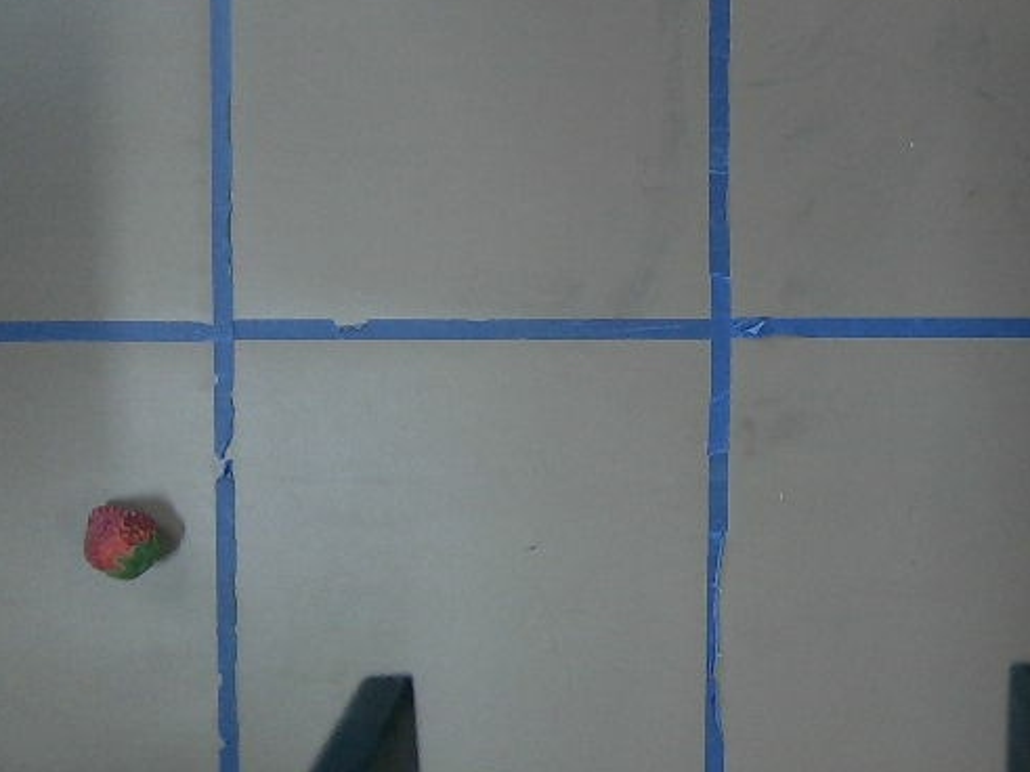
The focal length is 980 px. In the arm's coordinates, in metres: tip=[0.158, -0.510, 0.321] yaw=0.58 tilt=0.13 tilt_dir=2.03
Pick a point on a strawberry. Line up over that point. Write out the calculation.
Strawberry: pixel (122, 542)
Going straight down, the gripper lands at: (655, 472)
Offset right in the picture ≈ -0.249 m
Offset up in the picture ≈ -0.023 m
Picture right, in the arm's axes = (cos(yaw), sin(yaw)) = (cos(0.58), sin(0.58)) = (0.836, 0.548)
Picture up, in the arm's axes = (-sin(yaw), cos(yaw)) = (-0.548, 0.836)
Move = offset right × picture right + offset up × picture up = -0.249 × (0.836, 0.548) + (-0.023) × (-0.548, 0.836) = (-0.196, -0.156) m
Target = tip + move = (0.158, -0.510) + (-0.196, -0.156) = (-0.038, -0.666) m
Distance to move = √((-0.196)² + (-0.156)²) = 0.251 m
Lined up before moving (within 0.02 m)? 0.251 ≥ 0.02, so no
